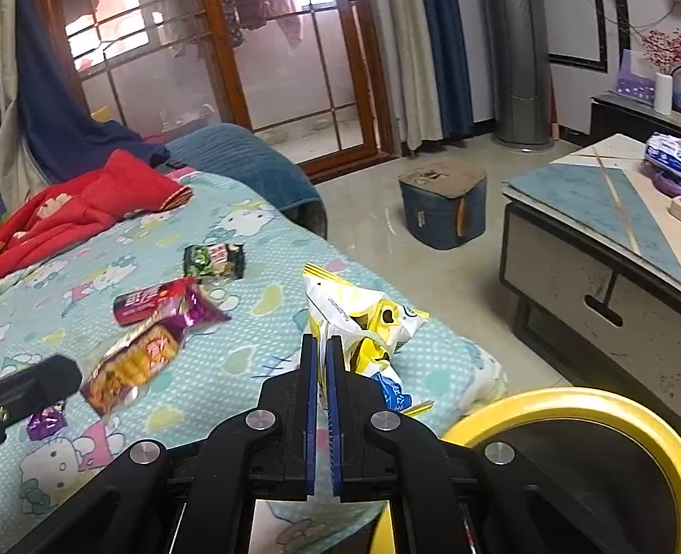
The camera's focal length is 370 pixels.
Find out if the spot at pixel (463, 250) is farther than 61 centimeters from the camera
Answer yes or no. Yes.
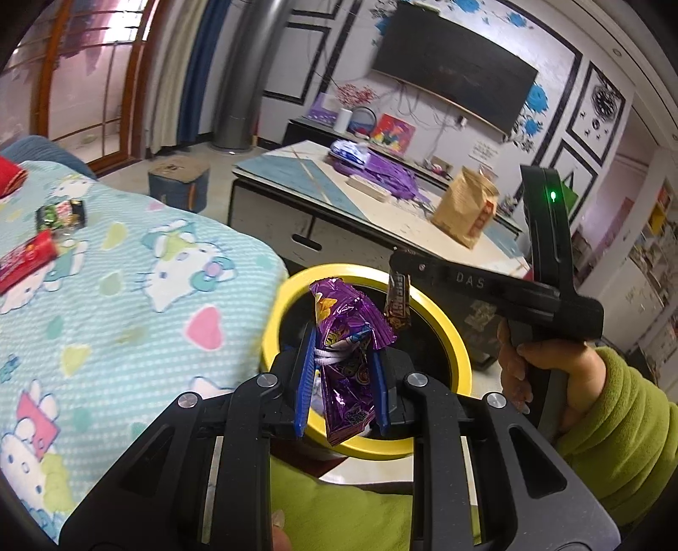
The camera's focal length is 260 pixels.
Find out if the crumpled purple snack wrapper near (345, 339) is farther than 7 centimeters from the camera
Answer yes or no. Yes.
